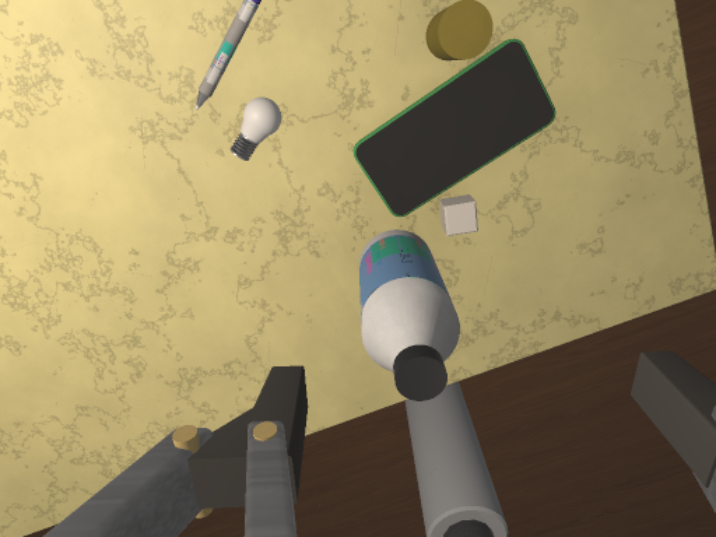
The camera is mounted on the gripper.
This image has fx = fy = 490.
In the gripper frame, the vertical correction needed to align with the bulb at (256, 126) is 0.02m up.
To grasp the bulb at (256, 126), the jaws have to slide left.
Relative to the jaws, the side-to-side position of the pen at (227, 49) is 0.12m to the left.
Depth-wise, along the approach, the bottle at (407, 313) lies in front of the fingers by 0.17m.
